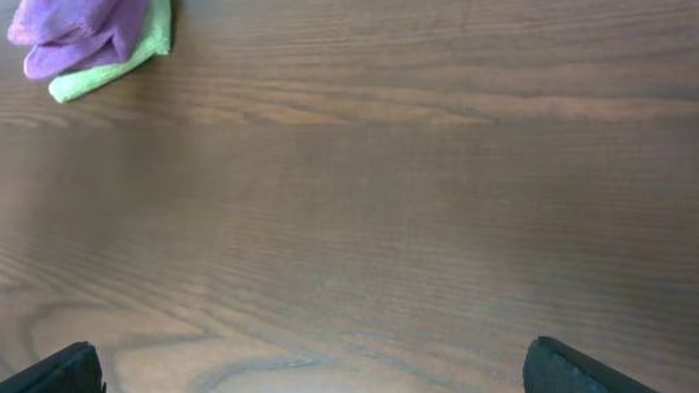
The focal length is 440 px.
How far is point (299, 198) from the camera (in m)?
0.33
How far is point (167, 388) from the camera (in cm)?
31.4
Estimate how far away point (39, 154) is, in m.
0.50
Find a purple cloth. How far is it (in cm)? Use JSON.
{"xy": [82, 35], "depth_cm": 43.8}
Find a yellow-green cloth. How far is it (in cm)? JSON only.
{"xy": [73, 84], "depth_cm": 49.8}
